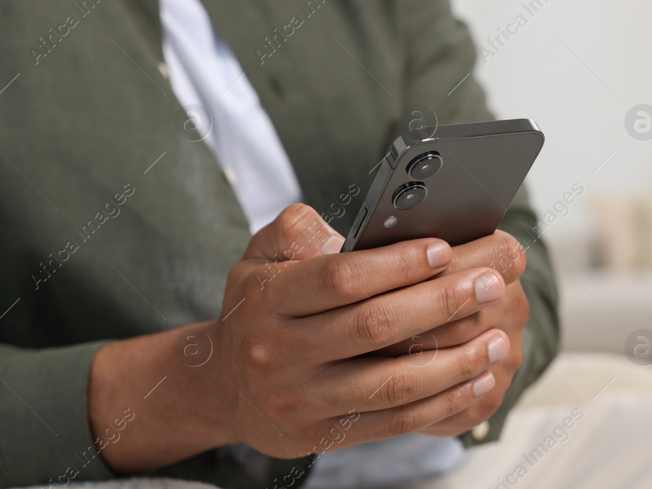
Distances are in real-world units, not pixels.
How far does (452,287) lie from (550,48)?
277 centimetres

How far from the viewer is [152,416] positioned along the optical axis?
0.44 m

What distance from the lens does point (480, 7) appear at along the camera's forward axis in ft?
9.86

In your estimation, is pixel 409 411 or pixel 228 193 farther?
pixel 228 193

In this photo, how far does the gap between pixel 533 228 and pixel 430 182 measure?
36cm

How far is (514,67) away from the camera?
2.92 m

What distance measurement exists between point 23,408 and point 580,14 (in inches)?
110

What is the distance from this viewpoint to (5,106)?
0.53 meters

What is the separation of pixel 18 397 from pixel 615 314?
1939mm

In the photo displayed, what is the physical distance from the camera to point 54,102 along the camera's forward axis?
1.78 feet

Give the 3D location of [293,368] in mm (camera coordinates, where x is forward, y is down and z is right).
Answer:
(365, 70, -18)

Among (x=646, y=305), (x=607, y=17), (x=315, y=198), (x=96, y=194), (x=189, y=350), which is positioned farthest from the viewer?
(x=607, y=17)

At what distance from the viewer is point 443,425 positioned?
0.46 m

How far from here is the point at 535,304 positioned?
0.62 m

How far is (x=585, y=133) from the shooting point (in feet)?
9.07

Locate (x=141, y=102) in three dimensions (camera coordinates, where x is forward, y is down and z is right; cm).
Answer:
(56, -13, -16)

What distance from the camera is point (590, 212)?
103 inches

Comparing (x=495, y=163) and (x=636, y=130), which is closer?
(x=495, y=163)

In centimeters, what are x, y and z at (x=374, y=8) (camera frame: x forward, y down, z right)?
(74, -27, 6)

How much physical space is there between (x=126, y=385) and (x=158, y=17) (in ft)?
1.17

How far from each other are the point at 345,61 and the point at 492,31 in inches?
99.7

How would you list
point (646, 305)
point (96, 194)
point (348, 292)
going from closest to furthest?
point (348, 292)
point (96, 194)
point (646, 305)

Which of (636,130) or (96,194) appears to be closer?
(96,194)
